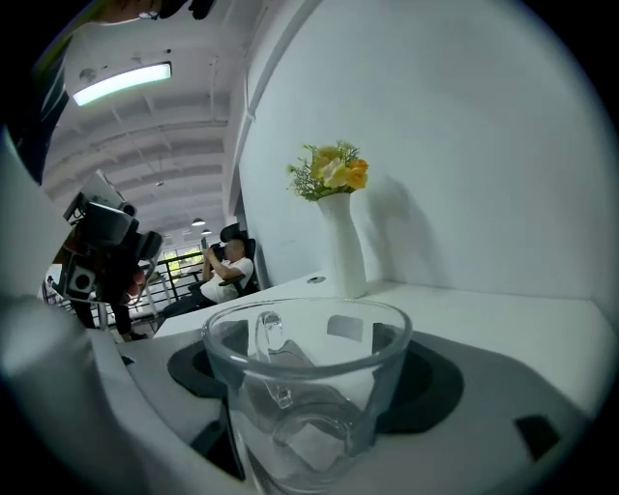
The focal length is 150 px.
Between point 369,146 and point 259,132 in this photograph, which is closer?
point 369,146

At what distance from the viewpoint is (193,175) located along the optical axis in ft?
10.33

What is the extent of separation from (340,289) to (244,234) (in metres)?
1.34

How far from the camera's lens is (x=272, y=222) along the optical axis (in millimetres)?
1045

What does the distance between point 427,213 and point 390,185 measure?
110 millimetres

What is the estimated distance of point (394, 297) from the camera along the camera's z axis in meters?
0.28

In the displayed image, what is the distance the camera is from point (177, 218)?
3.85 m

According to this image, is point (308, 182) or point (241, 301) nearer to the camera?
point (308, 182)

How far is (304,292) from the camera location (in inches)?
17.29

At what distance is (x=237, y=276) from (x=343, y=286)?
1.11 meters

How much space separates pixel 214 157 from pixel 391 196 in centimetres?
419.0

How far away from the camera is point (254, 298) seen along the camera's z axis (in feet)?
1.50

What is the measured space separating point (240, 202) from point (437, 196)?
12.559ft

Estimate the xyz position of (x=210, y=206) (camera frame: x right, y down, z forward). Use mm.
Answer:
(-3536, -1555, 4542)

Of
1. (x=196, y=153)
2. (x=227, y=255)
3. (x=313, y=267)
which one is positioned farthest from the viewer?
(x=196, y=153)

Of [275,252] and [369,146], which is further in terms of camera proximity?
[275,252]

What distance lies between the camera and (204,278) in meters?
1.30

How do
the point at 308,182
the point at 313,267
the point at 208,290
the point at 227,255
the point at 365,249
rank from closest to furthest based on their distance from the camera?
the point at 308,182 → the point at 365,249 → the point at 313,267 → the point at 208,290 → the point at 227,255

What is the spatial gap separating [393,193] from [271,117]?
95.2 centimetres

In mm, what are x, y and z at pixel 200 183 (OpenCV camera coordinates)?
(-3222, -1982, 3537)

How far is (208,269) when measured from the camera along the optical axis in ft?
4.26

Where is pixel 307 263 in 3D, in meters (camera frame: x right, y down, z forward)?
(-0.010, 0.070, 0.738)

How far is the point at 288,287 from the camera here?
1.682ft
